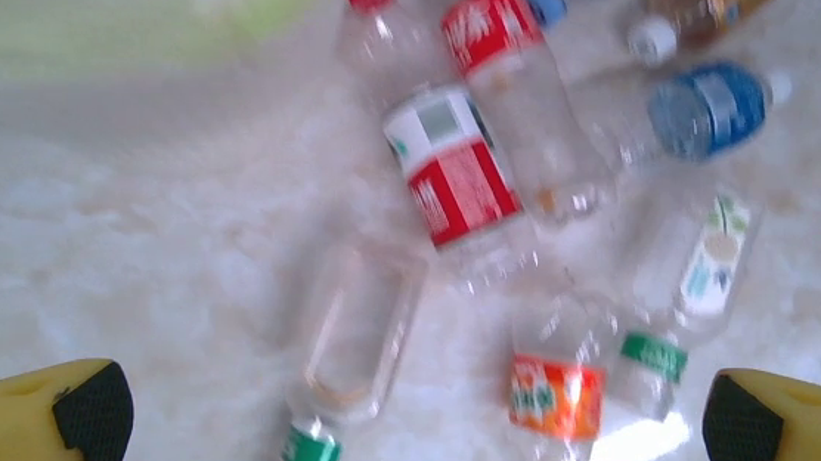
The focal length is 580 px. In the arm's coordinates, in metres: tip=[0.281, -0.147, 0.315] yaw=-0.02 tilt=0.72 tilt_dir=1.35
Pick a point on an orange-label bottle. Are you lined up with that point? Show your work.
Orange-label bottle: at (555, 395)
Going straight down, the gripper lands at: (338, 343)
Gap right in the image ≈ 0.126 m
Gap up in the image ≈ -0.028 m
Image right, in the arm's axes = (cos(yaw), sin(yaw)) = (cos(-0.02), sin(-0.02)) = (1.000, -0.020)
Image up, in the arm's axes = (-sin(yaw), cos(yaw)) = (0.020, 1.000)
Move = gap right × image right + gap up × image up = 0.126 × (1.000, -0.020) + (-0.028) × (0.020, 1.000) = (0.125, -0.031) m
New position = tip + move = (0.281, -0.147) + (0.125, -0.031) = (0.406, -0.178) m
Length of the move = √(0.125² + (-0.031)²) = 0.129 m
Lined up (within 0.02 m)? 0.129 ≥ 0.02, so no
